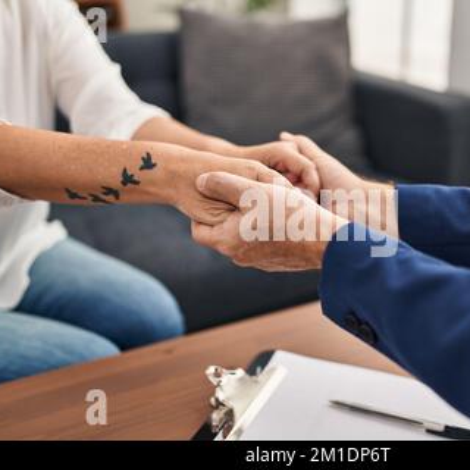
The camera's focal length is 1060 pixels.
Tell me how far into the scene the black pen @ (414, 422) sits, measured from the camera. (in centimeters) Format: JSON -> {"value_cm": 87.9}
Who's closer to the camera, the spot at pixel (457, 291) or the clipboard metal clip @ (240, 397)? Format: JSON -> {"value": "spot at pixel (457, 291)"}
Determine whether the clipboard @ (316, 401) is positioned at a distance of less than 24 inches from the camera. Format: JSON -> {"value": false}
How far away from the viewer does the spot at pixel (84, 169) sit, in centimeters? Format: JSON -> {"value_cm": 94.4}
